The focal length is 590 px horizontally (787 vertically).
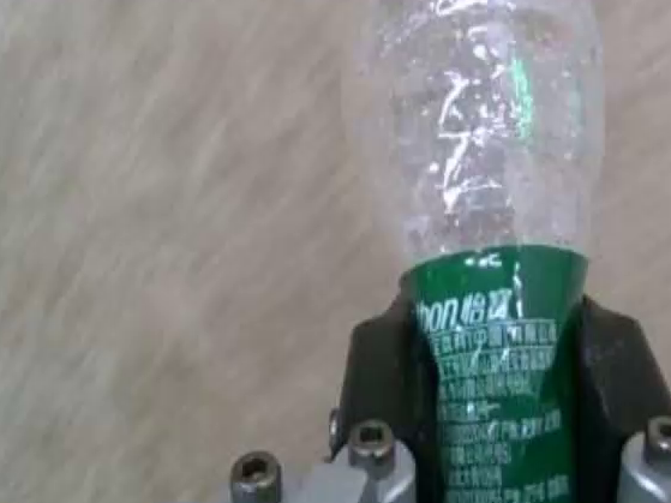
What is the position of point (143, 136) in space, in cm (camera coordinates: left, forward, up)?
(7.3, 24.4, 3.3)

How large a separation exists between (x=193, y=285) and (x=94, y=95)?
0.070m

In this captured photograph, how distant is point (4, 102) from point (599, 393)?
23.7 cm

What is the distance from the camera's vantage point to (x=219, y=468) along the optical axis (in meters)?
0.214

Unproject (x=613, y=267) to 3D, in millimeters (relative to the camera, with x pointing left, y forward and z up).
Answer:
(-115, 226, -4)

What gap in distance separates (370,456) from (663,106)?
0.723 feet

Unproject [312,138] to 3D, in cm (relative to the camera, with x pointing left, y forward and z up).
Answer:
(0.8, 24.2, 3.4)

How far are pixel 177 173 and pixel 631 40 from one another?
19.8 centimetres

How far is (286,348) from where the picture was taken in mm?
223

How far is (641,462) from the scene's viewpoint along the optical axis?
80 millimetres

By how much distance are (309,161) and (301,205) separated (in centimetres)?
1.4

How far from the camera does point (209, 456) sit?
21.6 cm

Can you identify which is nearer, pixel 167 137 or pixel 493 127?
pixel 493 127

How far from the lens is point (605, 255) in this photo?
22.7 centimetres

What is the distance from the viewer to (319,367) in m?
0.221

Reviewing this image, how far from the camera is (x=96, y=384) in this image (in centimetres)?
22.4

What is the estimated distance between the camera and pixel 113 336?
227mm

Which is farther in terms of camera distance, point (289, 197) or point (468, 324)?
point (289, 197)

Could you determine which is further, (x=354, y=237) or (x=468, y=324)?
(x=354, y=237)

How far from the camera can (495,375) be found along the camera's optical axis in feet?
0.331

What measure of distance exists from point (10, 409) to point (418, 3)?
0.604ft
